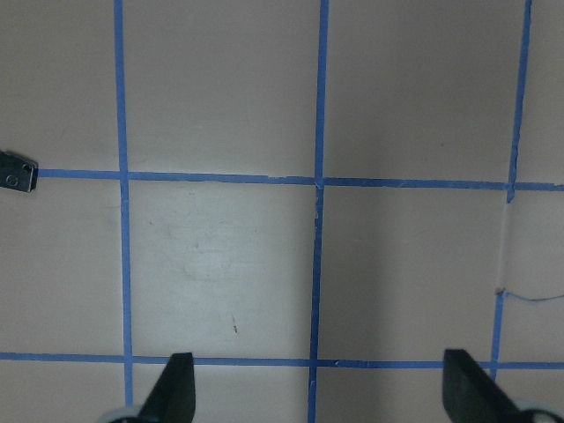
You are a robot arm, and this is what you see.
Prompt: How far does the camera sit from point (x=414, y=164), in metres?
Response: 0.501

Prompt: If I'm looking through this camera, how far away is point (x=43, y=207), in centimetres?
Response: 50.6

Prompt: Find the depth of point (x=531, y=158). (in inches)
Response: 19.7

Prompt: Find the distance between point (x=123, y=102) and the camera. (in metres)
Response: 0.489

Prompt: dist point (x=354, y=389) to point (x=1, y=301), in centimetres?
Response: 47.5

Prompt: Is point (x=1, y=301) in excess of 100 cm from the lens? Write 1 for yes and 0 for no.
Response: 0

